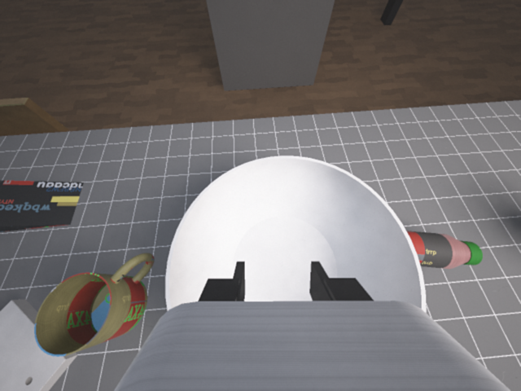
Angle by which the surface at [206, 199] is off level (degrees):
81
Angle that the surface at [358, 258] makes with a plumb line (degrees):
48
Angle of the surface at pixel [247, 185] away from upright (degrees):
28
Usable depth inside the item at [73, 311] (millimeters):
66
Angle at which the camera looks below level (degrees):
65
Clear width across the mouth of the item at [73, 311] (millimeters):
68
